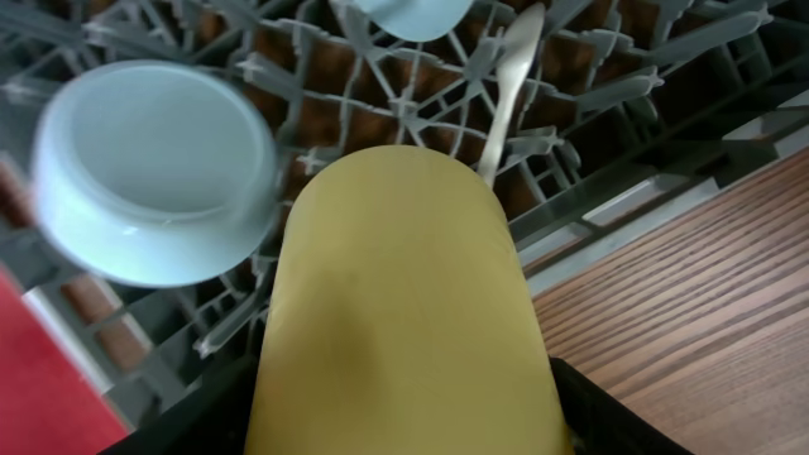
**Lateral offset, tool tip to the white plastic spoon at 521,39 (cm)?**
About 7.0 centimetres to the right.

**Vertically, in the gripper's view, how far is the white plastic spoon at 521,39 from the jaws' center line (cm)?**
Looks like 7.2 centimetres up.

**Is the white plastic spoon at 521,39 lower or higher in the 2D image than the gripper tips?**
The white plastic spoon at 521,39 is higher in the 2D image.

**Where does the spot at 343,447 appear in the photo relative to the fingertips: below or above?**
In the photo, the spot at 343,447 is below the fingertips.

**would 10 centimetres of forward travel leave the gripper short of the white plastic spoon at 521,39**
yes

